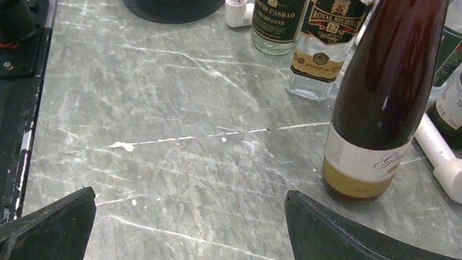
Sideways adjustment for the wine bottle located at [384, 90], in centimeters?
right 15.5 centimeters

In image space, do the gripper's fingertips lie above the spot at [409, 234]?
yes

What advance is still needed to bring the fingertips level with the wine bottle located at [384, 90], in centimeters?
13.1 centimeters

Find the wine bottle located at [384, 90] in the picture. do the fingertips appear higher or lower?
lower

